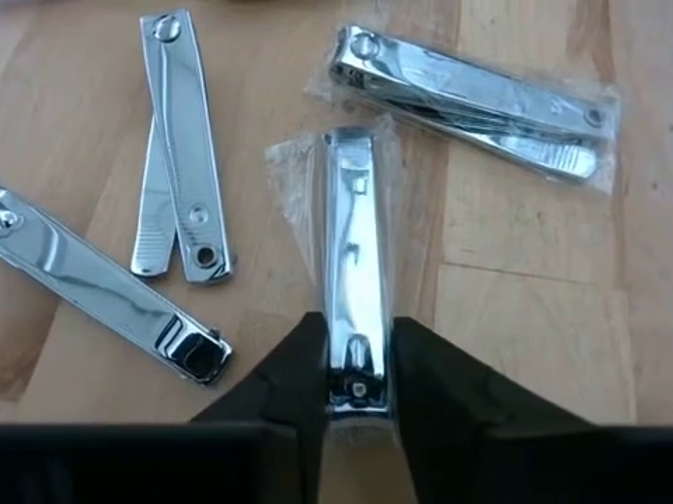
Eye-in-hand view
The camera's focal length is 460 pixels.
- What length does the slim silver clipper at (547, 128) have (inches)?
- ~3.1 inches
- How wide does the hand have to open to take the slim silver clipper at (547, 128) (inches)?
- ~0.8 inches
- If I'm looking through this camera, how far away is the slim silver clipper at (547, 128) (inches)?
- ~4.9 inches
